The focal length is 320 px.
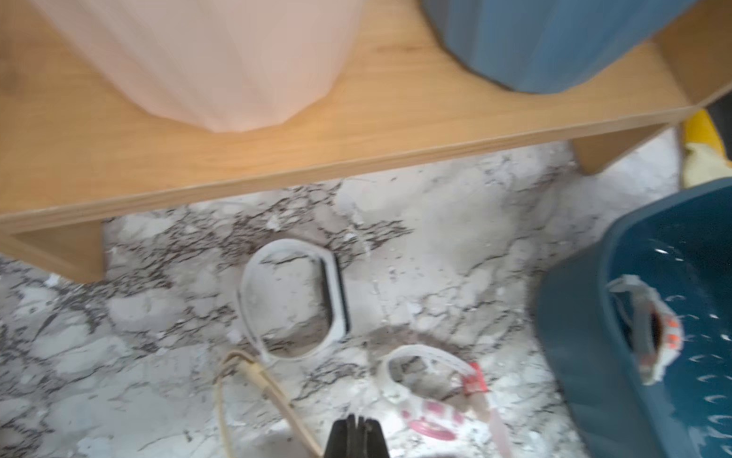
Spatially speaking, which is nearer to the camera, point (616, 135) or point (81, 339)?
point (81, 339)

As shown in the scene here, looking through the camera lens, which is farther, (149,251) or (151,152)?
(149,251)

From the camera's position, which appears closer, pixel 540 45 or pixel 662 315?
pixel 540 45

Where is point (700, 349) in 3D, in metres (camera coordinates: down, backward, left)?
(0.079, -0.225, -0.232)

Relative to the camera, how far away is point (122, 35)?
0.240 feet

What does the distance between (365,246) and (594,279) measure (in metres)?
0.12

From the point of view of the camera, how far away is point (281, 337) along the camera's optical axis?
17.8cm

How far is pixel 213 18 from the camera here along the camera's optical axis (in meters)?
0.08

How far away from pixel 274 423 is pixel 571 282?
17.7cm

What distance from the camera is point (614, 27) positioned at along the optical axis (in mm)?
120

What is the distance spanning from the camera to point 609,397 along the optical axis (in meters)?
0.16

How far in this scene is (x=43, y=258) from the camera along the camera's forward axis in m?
0.13

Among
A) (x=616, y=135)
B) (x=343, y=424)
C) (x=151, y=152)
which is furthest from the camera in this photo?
(x=616, y=135)

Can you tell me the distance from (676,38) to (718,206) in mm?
93

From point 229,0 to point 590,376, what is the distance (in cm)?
21.4

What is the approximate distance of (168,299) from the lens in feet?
0.57

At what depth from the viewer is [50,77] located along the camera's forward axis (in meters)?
0.12

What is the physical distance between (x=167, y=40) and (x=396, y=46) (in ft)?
0.38

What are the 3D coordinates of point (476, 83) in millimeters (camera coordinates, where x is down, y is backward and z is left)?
(-67, -166, -55)

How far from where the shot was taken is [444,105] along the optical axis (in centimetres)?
15.8

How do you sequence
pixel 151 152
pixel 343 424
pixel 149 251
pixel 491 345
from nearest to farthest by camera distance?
1. pixel 343 424
2. pixel 151 152
3. pixel 149 251
4. pixel 491 345

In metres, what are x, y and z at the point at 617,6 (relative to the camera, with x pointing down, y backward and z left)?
(-0.065, -0.110, -0.080)

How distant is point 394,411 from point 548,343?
102 mm
